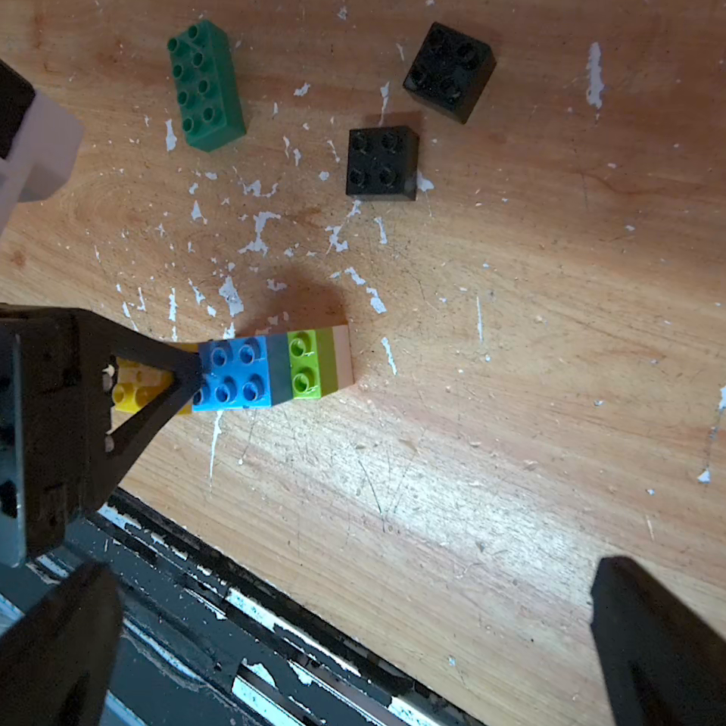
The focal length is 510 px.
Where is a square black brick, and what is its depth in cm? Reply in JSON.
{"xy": [453, 66], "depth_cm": 24.2}
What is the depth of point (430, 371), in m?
0.264
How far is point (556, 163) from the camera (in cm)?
23.9
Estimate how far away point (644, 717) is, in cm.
8.3
